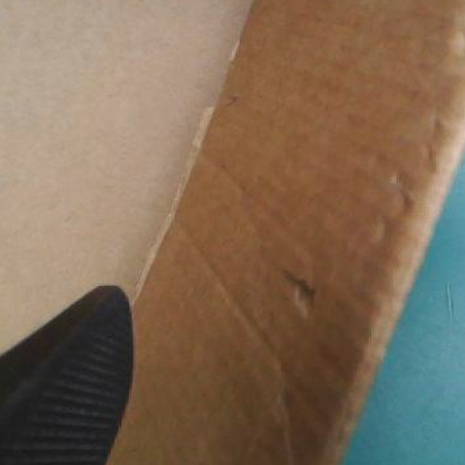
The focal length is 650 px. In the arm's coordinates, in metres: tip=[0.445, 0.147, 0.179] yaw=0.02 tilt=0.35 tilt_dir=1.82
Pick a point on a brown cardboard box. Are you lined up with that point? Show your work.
Brown cardboard box: at (73, 13)
Spot straight below the gripper: (320, 335)
Offset right in the picture ≈ -0.089 m
Offset up in the picture ≈ 0.078 m
Picture right, in the arm's axes = (cos(yaw), sin(yaw)) = (cos(0.02), sin(0.02)) = (1.000, 0.020)
Picture up, in the arm's axes = (-sin(yaw), cos(yaw)) = (-0.020, 1.000)
Move = offset right × picture right + offset up × picture up = -0.089 × (1.000, 0.020) + 0.078 × (-0.020, 1.000) = (-0.091, 0.076) m
Target = tip + move = (0.445, 0.147) + (-0.091, 0.076) = (0.354, 0.223) m
Length of the move = √((-0.091)² + 0.076²) = 0.119 m
Lined up (within 0.02 m)? 0.119 ≥ 0.02, so no
